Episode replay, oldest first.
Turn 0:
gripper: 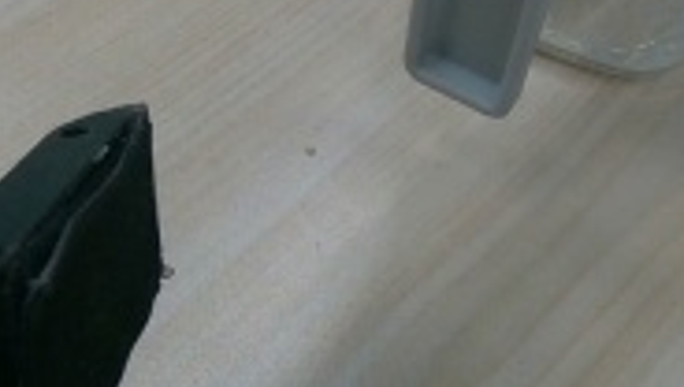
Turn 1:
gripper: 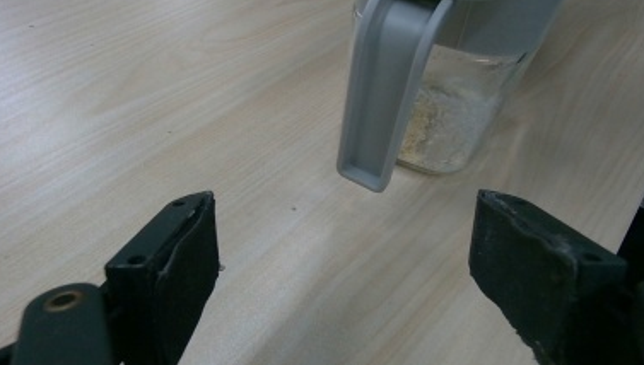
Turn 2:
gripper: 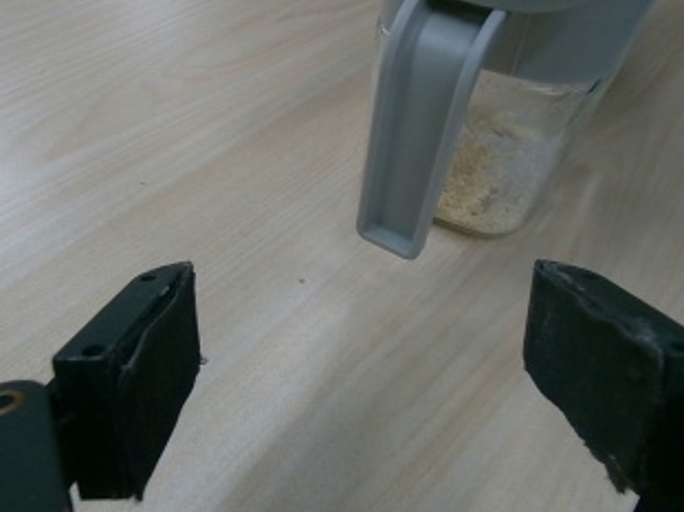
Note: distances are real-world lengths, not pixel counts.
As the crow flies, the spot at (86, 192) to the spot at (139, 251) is 4.1 centimeters.
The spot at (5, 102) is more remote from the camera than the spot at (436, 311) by 5.7 centimeters.
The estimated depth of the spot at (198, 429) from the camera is 13.6 centimeters.
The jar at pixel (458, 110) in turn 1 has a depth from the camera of 15.1 centimeters.
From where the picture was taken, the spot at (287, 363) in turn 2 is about 15.1 centimeters away.
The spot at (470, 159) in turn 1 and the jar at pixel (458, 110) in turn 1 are 3.7 centimeters apart.
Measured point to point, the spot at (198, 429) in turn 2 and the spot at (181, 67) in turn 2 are 19.2 centimeters apart.
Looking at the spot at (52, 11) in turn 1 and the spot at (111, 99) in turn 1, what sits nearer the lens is the spot at (111, 99) in turn 1.
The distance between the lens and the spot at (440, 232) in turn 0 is 15.9 centimeters.
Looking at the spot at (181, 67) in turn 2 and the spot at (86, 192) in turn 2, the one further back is the spot at (181, 67) in turn 2.
